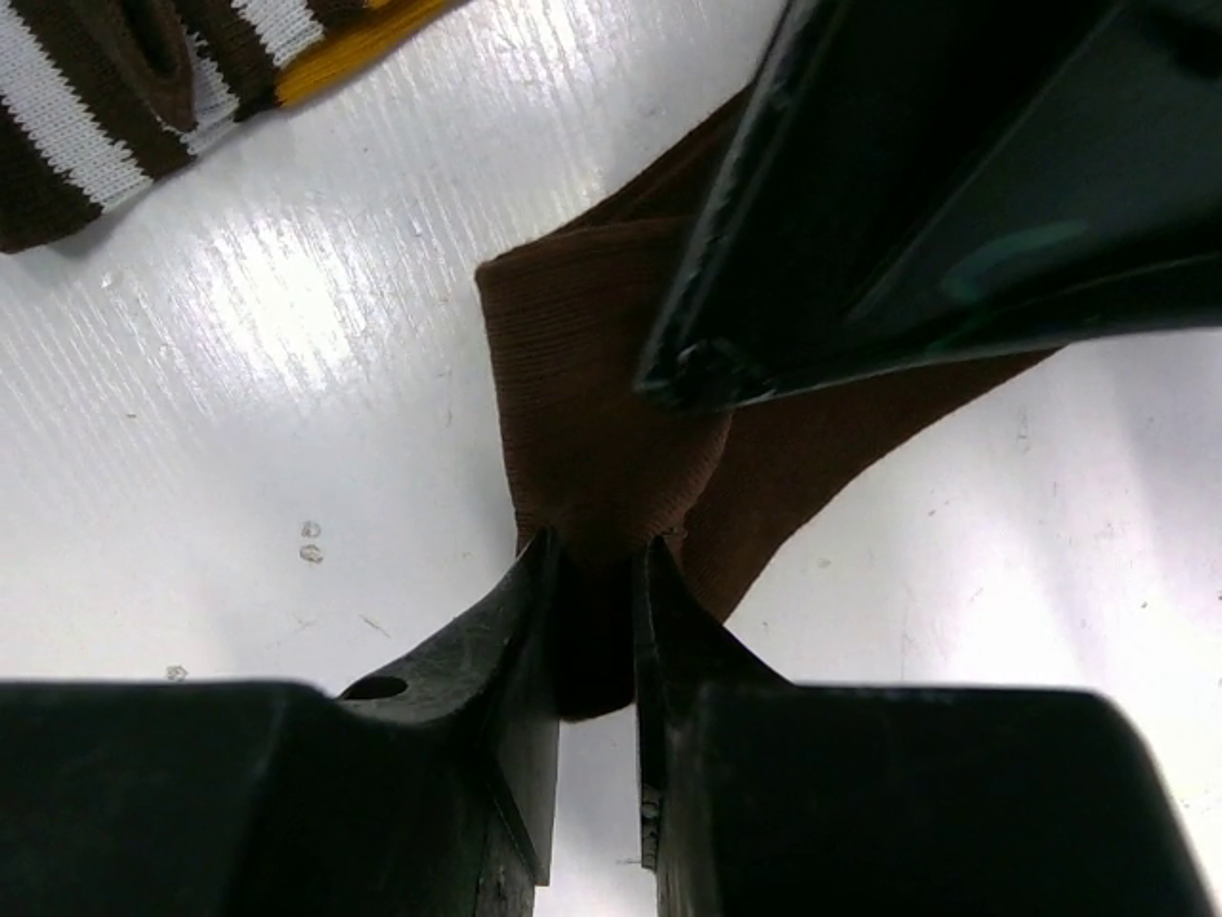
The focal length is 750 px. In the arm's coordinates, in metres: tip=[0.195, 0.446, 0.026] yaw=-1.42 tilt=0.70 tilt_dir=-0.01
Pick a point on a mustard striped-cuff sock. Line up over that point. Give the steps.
Mustard striped-cuff sock: at (128, 125)
Going straight down, the gripper lands at: (600, 548)
Offset right in the picture: about -0.082 m
Offset up in the picture: about 0.080 m
Picture right, in the arm's axes = (cos(yaw), sin(yaw)) = (cos(-1.42), sin(-1.42)) = (0.150, -0.989)
Picture up, in the arm's axes = (-sin(yaw), cos(yaw)) = (0.989, 0.150)
Move = offset right * picture right + offset up * picture up = -0.082 * (0.150, -0.989) + 0.080 * (0.989, 0.150) = (0.067, 0.093) m
New position = tip + move = (0.195, 0.446) + (0.067, 0.093) = (0.262, 0.539) m
Distance to move = sqrt(0.067^2 + 0.093^2) = 0.115 m
Lined up to begin with (within 0.02 m)? 0.115 >= 0.02, so no
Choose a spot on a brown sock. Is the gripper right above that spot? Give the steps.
Brown sock: at (608, 469)
Going straight down, the gripper lands at: (600, 548)
Offset right in the picture: about 0.001 m
Offset up in the picture: about 0.019 m
Picture right, in the arm's axes = (cos(yaw), sin(yaw)) = (cos(-1.42), sin(-1.42)) = (0.150, -0.989)
Picture up, in the arm's axes = (-sin(yaw), cos(yaw)) = (0.989, 0.150)
Move = offset right * picture right + offset up * picture up = 0.001 * (0.150, -0.989) + 0.019 * (0.989, 0.150) = (0.019, 0.002) m
New position = tip + move = (0.195, 0.446) + (0.019, 0.002) = (0.214, 0.448) m
Distance to move = sqrt(0.019^2 + 0.002^2) = 0.019 m
Lined up (within 0.02 m)? 0.019 < 0.02, so yes
